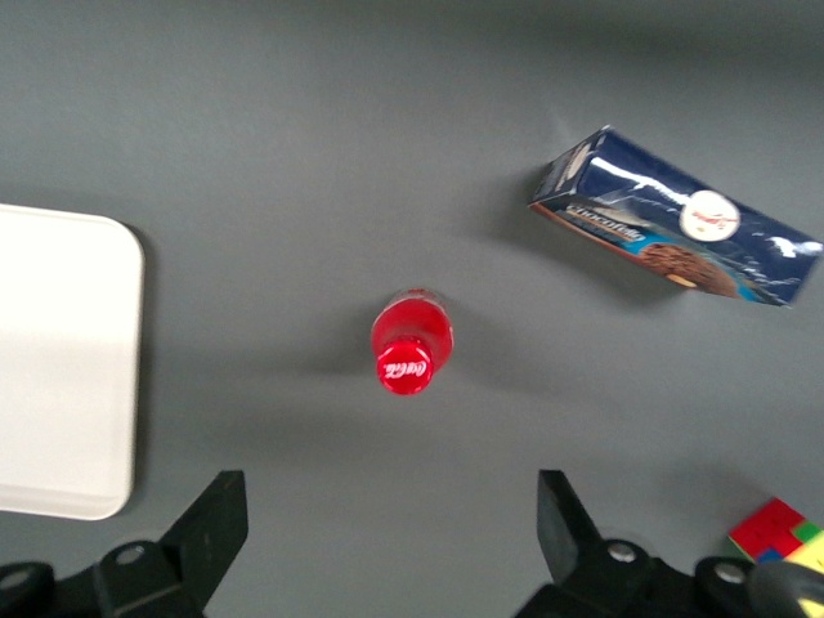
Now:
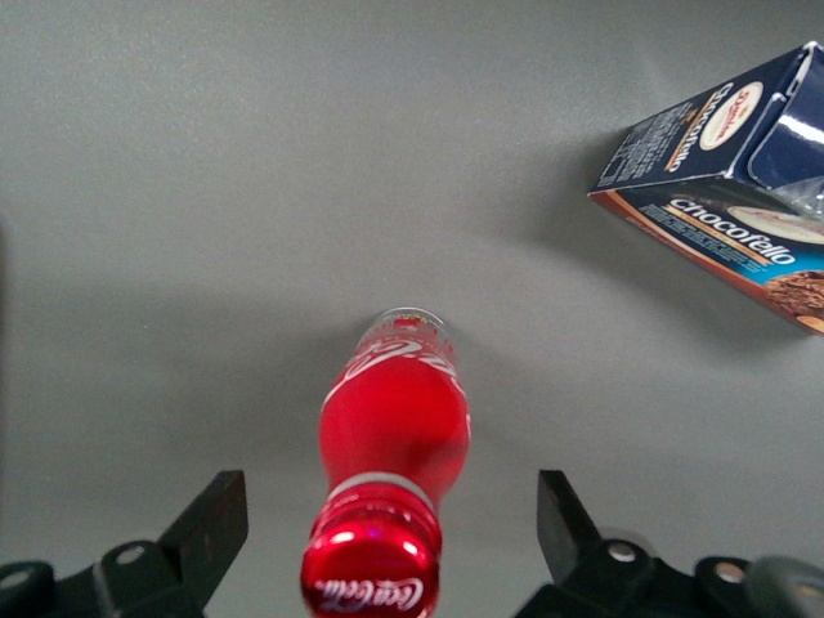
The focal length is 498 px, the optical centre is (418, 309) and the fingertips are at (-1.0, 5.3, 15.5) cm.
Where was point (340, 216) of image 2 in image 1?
[370, 230]
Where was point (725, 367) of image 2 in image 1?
[629, 314]
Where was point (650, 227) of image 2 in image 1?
[565, 223]
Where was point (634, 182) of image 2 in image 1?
[544, 197]
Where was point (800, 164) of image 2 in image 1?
[606, 184]
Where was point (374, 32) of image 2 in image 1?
[386, 113]
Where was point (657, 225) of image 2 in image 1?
[568, 222]
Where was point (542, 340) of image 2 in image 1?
[506, 303]
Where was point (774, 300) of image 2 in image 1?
[648, 265]
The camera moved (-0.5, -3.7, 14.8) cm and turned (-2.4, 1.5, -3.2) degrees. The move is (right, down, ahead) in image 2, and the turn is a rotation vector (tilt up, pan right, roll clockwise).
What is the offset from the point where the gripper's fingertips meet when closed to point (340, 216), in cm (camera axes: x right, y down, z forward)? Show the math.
In image 1: (370, 230)
Lens distortion: small
Corrected for the turn = (370, 230) rotated by (2.4, -1.5, 3.2) degrees = (362, 205)
Disparity in x = 362 - 340 = 22 px
Pixels from centre = 362 - 418 = -56 px
Depth = (focal length · move right - pixels from centre · move ahead) / disparity = (498 · (-0.5) - (-56) · 14.8) / 22 = (-249 - (-828.8)) / 22 = 579.8 / 22 = 26.4 cm
Right of the camera = (x - centre x) · depth / focal length = (340 - 418) · 26.4 / 498 = -4.1 cm
Down from the camera = (y - centre y) · depth / focal length = (216 - 309) · 26.4 / 498 = -4.9 cm
Offset = (right, down, depth) - fingertips = (-4.1, -4.9, 26.4) - (-1.0, 5.3, 15.5) = (-3.1, -10.2, 10.9) cm
Between the fingers? no
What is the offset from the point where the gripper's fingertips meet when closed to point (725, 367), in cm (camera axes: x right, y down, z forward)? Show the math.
In image 1: (629, 314)
Lens distortion: small
Corrected for the turn = (629, 314) rotated by (2.4, -1.5, 3.2) degrees = (614, 304)
Disparity in x = 614 - 725 = -111 px
Pixels from centre = 614 - 418 = 196 px
Depth = (focal length · move right - pixels from centre · move ahead) / disparity = (498 · (-0.5) - 196 · 14.8) / (-111) = (-249 - 2900.8) / (-111) = -3149.8 / (-111) = 28.4 cm
Right of the camera ≈ 17.7 cm
Down from the camera ≈ 3.4 cm
Offset = (right, down, depth) - fingertips = (17.7, 3.4, 28.4) - (-1.0, 5.3, 15.5) = (18.7, -1.9, 12.9) cm
Between the fingers? no
